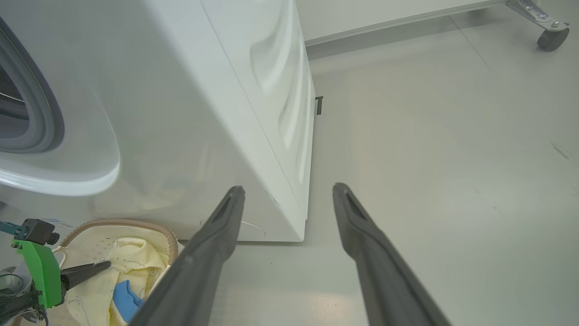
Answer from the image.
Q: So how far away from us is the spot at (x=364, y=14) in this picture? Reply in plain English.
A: Relative to the camera, the spot at (x=364, y=14) sits at a depth of 62.6 cm.
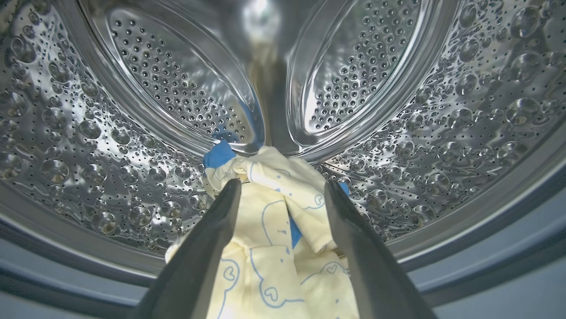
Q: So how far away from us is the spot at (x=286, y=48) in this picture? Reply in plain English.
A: Relative to the camera, the spot at (x=286, y=48) sits at a depth of 30.1 cm.
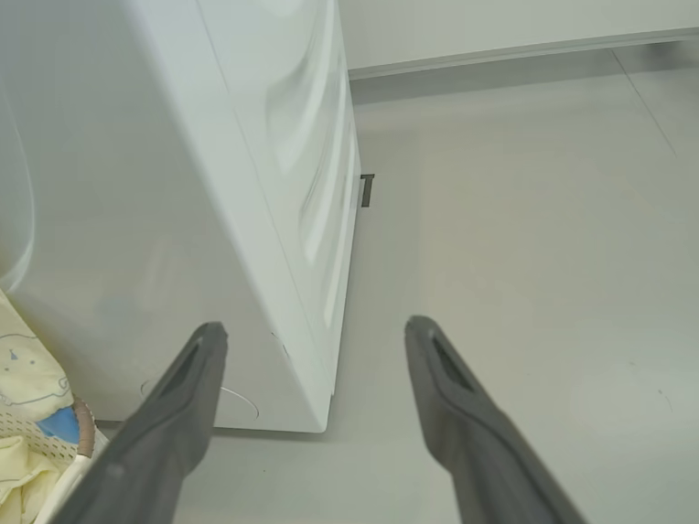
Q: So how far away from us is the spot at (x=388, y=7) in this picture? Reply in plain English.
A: Relative to the camera, the spot at (x=388, y=7) sits at a depth of 69.6 cm.
